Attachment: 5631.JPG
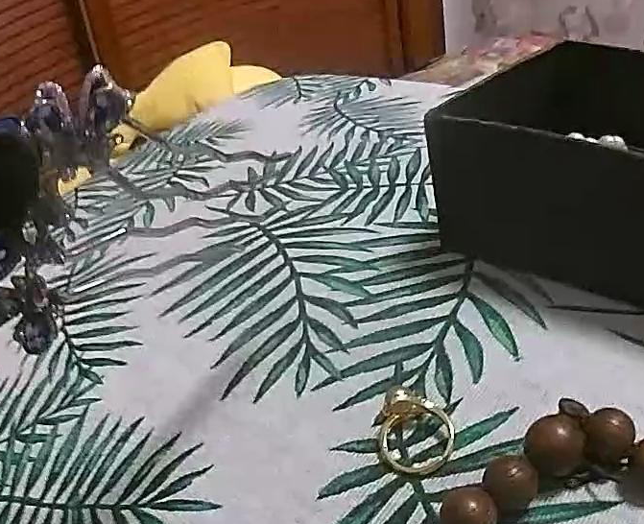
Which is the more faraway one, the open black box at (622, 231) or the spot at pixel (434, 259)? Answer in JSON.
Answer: {"value": "spot at pixel (434, 259)"}
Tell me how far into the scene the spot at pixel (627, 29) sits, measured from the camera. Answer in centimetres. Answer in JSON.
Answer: {"value_cm": 180.4}
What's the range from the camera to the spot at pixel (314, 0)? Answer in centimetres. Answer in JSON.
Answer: {"value_cm": 117.3}
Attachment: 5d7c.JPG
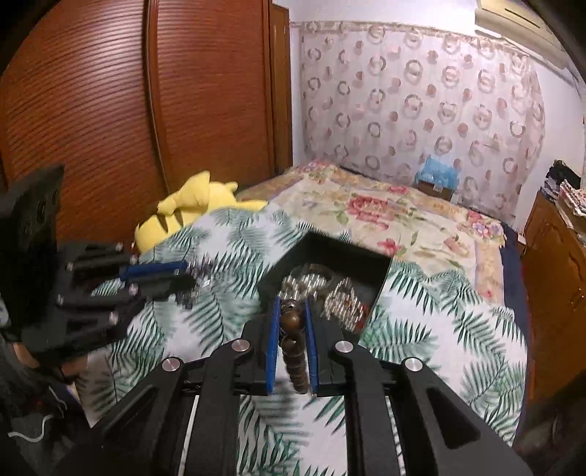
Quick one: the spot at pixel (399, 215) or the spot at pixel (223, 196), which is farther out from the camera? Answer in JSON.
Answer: {"value": "spot at pixel (399, 215)"}
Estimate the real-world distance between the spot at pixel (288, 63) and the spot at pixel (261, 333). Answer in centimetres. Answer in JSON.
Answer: {"value_cm": 248.6}
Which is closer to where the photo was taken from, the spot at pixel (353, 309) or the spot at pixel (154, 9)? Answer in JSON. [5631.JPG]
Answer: {"value": "spot at pixel (353, 309)"}
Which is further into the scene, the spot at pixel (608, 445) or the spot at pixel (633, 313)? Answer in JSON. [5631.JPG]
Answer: {"value": "spot at pixel (633, 313)"}
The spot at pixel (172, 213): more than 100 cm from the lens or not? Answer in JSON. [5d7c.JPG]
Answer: {"value": false}
